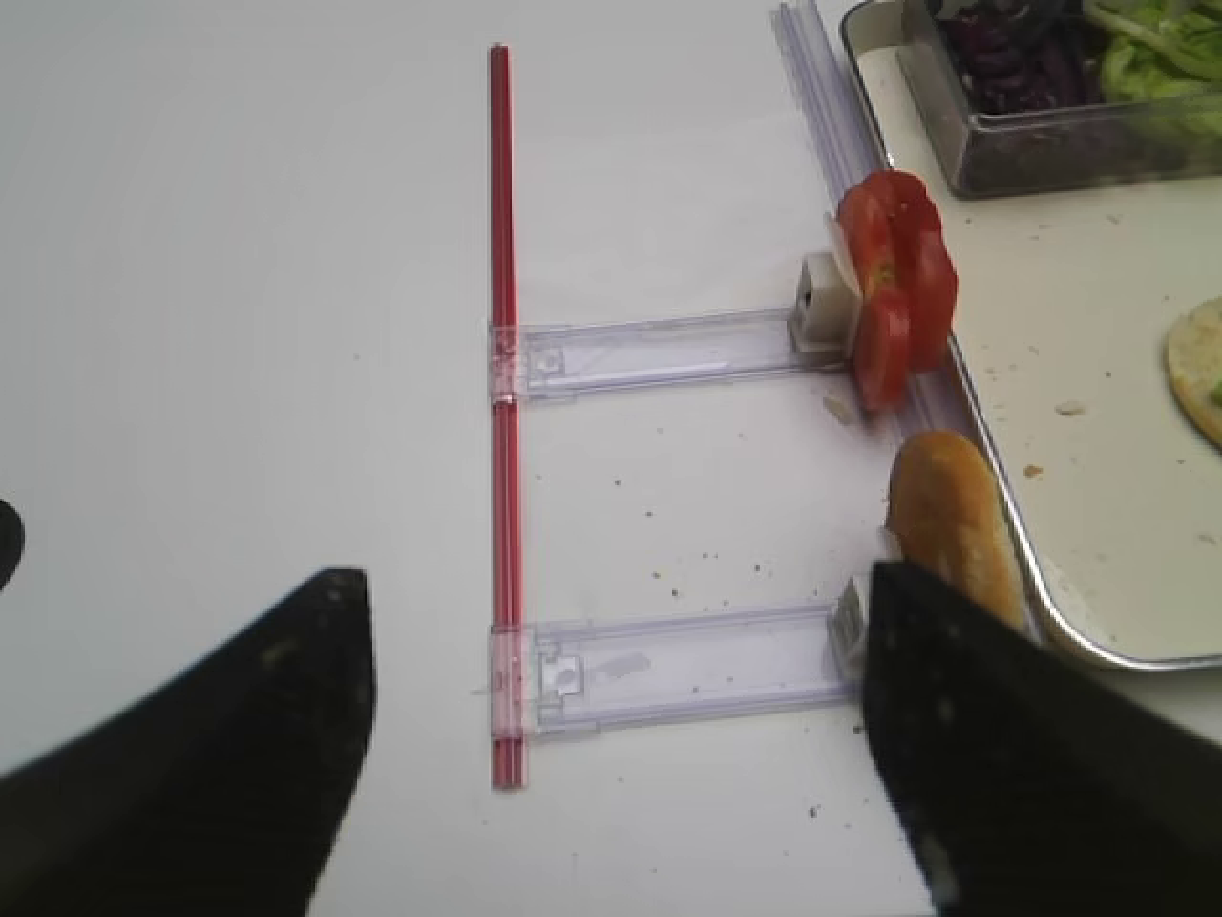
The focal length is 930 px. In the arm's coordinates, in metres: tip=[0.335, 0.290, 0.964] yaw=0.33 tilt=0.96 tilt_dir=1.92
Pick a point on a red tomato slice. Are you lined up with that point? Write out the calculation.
Red tomato slice: pixel (881, 352)
Where the gripper would land if lowered vertically: (628, 869)
Offset right in the picture ≈ 0.096 m
Offset up in the picture ≈ 0.164 m
Picture right, in the arm's axes = (cos(yaw), sin(yaw)) = (cos(0.33), sin(0.33)) = (0.946, 0.324)
Picture up, in the arm's axes = (-sin(yaw), cos(yaw)) = (-0.324, 0.946)
Move = offset right × picture right + offset up × picture up = 0.096 × (0.946, 0.324) + 0.164 × (-0.324, 0.946) = (0.038, 0.186) m
Target = tip + move = (0.335, 0.290) + (0.038, 0.186) = (0.373, 0.476) m
Distance to move = √(0.038² + 0.186²) = 0.190 m
Lined up (within 0.02 m)? 0.190 ≥ 0.02, so no
